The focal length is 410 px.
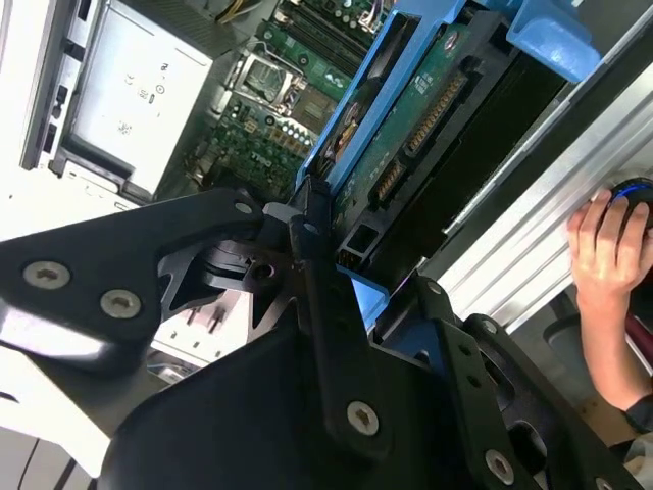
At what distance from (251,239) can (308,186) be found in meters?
0.044

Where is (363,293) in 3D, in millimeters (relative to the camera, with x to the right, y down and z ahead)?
(12, 15, 124)

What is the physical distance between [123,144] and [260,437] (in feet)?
1.080

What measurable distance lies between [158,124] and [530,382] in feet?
1.029

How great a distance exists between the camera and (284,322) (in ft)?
0.298

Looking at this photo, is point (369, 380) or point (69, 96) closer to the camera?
point (369, 380)

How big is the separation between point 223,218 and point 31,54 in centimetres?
28.2

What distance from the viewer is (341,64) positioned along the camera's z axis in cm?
42.0

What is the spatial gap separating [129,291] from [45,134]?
0.322 metres

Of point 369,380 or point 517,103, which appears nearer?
point 369,380

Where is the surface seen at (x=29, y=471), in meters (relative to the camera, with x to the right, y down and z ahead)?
(-0.812, 0.627, 1.101)

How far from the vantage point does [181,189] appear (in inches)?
16.10

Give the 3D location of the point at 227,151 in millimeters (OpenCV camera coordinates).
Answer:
(-115, -108, 476)

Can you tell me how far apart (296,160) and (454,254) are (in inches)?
8.73

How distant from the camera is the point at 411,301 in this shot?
122 mm

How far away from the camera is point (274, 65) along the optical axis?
0.420 meters

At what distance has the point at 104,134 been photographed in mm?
326

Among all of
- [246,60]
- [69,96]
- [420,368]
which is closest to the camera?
[420,368]

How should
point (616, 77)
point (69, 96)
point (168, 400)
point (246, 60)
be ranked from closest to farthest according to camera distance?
point (168, 400) < point (616, 77) < point (69, 96) < point (246, 60)

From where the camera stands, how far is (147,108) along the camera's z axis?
0.313 m

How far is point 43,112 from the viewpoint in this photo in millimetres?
304

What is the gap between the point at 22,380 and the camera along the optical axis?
6.3 cm
